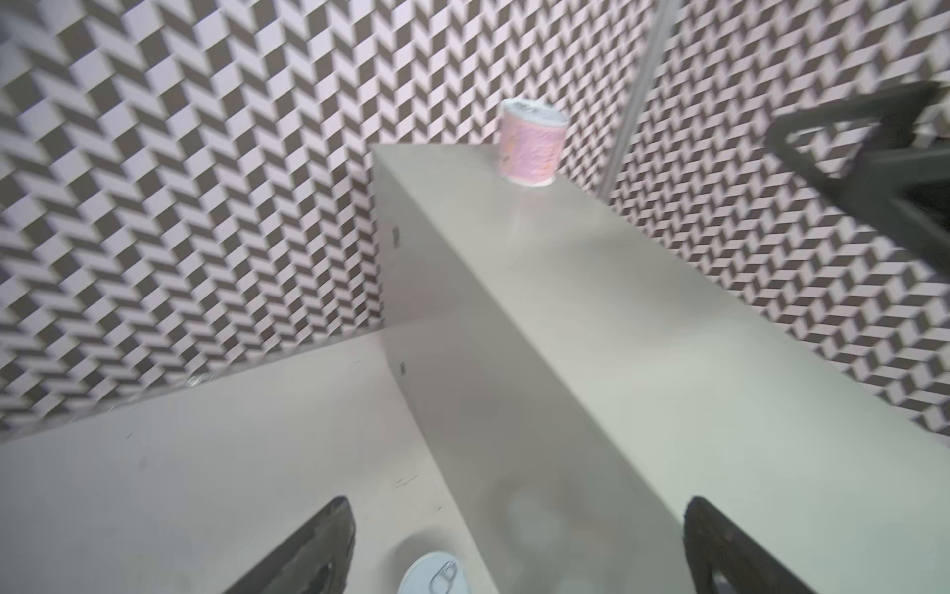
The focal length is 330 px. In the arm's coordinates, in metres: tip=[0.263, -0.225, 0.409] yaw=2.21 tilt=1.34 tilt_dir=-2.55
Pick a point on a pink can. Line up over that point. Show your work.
Pink can: pixel (532, 122)
Going straight down, the gripper lands at: (486, 568)
Error right in the picture: about 0.026 m
Error up in the picture: about 0.346 m
Picture right, in the arm's axes = (cos(yaw), sin(yaw)) = (cos(2.21), sin(2.21)) = (-0.597, 0.803)
Picture up, in the arm's axes = (-sin(yaw), cos(yaw)) = (-0.803, -0.597)
Move = error right * picture right + error up * picture up = 0.026 * (-0.597, 0.803) + 0.346 * (-0.803, -0.597) = (-0.293, -0.186) m
Goal = tip + move = (0.263, -0.225) + (-0.293, -0.186) = (-0.030, -0.411) m
Distance to move = sqrt((-0.293)^2 + (-0.186)^2) = 0.347 m
Lined up before the move (within 0.02 m)? 0.347 >= 0.02, so no
